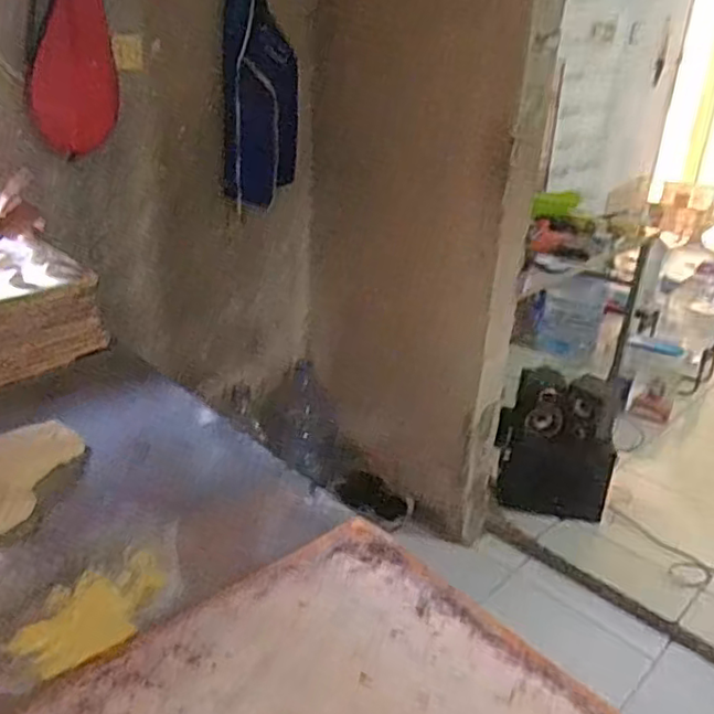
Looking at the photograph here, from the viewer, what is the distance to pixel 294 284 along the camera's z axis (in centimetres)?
233.0

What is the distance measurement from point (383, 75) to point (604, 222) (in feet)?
3.66

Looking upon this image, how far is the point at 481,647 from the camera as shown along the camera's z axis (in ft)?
2.38

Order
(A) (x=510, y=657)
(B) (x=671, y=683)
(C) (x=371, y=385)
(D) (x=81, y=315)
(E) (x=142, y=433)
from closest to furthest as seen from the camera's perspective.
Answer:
(A) (x=510, y=657) → (E) (x=142, y=433) → (D) (x=81, y=315) → (B) (x=671, y=683) → (C) (x=371, y=385)

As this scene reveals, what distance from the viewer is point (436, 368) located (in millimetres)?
2343

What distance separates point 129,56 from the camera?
1670 millimetres

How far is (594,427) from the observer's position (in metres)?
2.24

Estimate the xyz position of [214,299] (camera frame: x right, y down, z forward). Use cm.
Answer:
(-46.6, -18.8, 216.8)

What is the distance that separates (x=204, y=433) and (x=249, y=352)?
1252mm

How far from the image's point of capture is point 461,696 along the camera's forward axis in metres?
0.67

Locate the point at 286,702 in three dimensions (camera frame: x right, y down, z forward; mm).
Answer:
(-68, 319, 646)

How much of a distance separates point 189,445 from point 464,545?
1426 mm

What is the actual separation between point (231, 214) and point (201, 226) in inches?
4.45

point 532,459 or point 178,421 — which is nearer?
point 178,421

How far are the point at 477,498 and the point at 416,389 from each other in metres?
0.40

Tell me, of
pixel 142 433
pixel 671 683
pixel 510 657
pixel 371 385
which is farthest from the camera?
pixel 371 385

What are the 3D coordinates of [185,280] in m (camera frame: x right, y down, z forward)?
(-0.539, -0.241, 2.078)

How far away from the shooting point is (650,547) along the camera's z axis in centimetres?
225.5

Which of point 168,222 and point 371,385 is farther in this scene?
point 371,385

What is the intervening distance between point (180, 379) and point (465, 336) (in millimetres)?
953

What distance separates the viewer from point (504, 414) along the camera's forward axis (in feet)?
7.57

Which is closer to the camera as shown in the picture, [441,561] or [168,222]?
[168,222]

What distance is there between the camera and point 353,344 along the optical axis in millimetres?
2404
